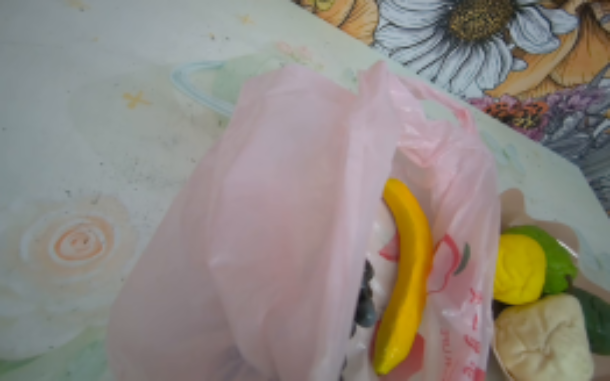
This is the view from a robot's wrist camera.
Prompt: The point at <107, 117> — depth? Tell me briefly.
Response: The point at <107, 117> is at a depth of 217 mm.

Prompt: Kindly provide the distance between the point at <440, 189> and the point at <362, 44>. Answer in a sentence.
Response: The distance of the point at <440, 189> from the point at <362, 44> is about 341 mm.

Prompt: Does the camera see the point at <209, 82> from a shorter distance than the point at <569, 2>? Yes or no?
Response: Yes

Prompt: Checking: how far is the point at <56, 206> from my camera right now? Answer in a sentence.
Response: From the viewpoint of this photo, the point at <56, 206> is 176 mm away.

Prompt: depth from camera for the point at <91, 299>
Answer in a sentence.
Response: The photo places the point at <91, 299> at a depth of 163 mm.

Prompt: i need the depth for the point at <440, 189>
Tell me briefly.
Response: The point at <440, 189> sits 270 mm from the camera.

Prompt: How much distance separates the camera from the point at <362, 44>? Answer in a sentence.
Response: Along the camera's viewing axis, the point at <362, 44> is 470 mm out.

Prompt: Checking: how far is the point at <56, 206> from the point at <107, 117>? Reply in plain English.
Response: Straight-line distance, the point at <56, 206> to the point at <107, 117>: 83 mm.

